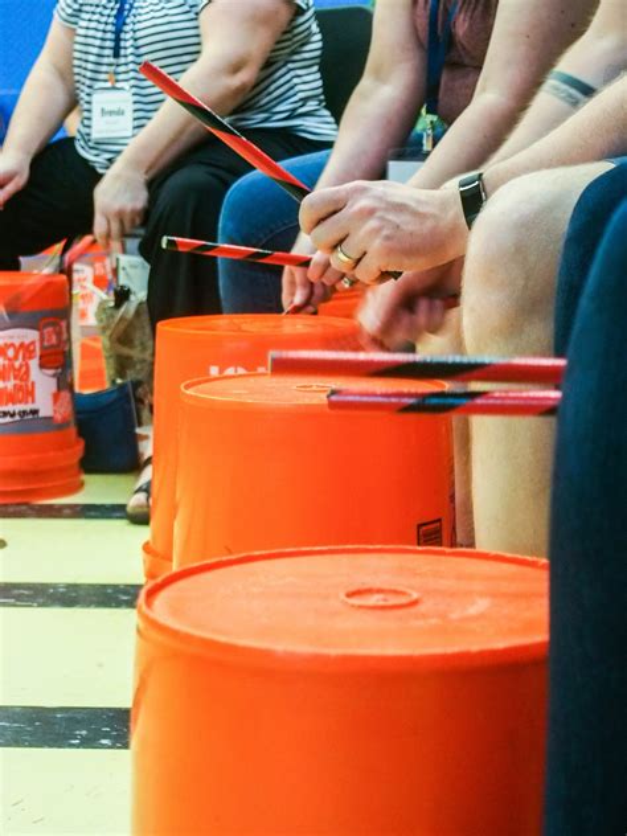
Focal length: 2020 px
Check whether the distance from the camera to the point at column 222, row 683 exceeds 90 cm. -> Yep
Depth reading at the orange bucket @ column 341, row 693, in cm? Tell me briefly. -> About 134 cm.
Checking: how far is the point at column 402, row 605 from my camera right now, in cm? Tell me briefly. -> I'd say 148 cm.
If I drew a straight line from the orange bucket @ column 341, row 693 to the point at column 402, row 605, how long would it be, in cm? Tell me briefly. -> Roughly 16 cm in a straight line.
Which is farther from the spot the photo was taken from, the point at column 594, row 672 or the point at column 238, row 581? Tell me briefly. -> The more distant is the point at column 238, row 581.
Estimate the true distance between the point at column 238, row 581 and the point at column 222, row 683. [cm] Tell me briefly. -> Estimated: 20 cm.
